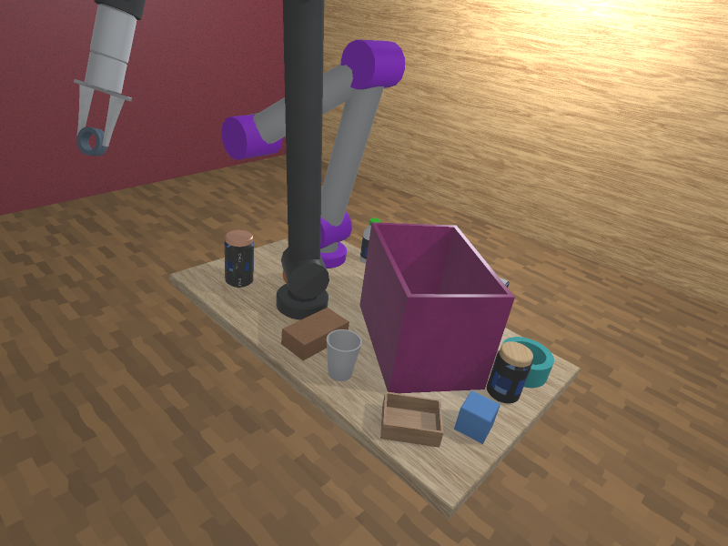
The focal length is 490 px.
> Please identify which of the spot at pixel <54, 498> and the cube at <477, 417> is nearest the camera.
cube at <477, 417>
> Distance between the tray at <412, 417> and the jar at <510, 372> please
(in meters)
0.199
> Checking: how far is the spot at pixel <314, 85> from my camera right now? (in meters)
0.873
